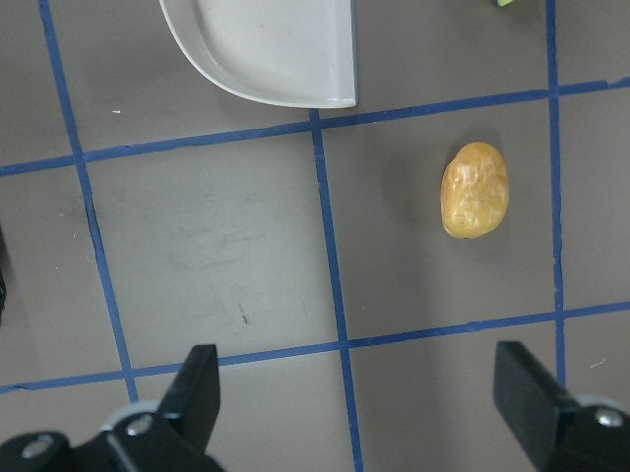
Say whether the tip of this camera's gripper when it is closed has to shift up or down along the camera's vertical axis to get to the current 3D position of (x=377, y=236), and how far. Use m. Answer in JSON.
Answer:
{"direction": "up", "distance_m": 0.037}

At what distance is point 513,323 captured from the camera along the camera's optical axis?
19.92 inches

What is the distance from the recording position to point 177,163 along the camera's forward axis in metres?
0.463

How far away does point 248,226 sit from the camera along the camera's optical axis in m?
0.478

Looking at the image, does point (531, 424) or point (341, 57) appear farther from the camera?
point (341, 57)

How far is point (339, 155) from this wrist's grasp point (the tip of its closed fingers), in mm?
329

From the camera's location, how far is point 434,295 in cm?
49.7

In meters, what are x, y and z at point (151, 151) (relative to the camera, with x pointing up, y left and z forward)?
(0.083, 0.172, 0.461)

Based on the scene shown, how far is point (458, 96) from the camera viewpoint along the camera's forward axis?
1.501 feet

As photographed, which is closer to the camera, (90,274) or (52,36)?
(52,36)

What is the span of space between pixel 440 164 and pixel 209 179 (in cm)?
23.6

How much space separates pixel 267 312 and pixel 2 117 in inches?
12.90

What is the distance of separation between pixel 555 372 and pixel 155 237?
1.526 ft

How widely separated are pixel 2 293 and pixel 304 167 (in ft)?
1.126

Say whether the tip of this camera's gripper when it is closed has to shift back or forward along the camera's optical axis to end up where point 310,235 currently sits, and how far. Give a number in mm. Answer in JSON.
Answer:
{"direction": "forward", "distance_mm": 322}

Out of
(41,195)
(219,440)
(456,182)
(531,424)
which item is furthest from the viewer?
(219,440)

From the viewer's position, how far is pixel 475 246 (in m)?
0.488

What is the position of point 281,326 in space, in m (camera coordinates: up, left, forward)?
(-0.100, 0.045, 0.500)

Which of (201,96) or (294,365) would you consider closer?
(201,96)

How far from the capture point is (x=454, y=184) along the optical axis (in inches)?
16.90

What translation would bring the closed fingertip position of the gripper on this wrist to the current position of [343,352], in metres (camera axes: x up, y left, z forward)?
(-0.092, -0.011, 0.349)

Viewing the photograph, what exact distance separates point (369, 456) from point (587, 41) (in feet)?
1.643

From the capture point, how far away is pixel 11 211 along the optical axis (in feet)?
1.536

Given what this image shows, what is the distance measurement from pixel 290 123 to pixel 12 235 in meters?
0.310

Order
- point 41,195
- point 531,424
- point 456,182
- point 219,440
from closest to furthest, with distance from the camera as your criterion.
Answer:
point 531,424, point 456,182, point 41,195, point 219,440

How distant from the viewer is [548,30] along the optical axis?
447 millimetres

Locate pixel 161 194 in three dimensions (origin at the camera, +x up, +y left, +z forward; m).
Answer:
(0.041, 0.164, 0.469)
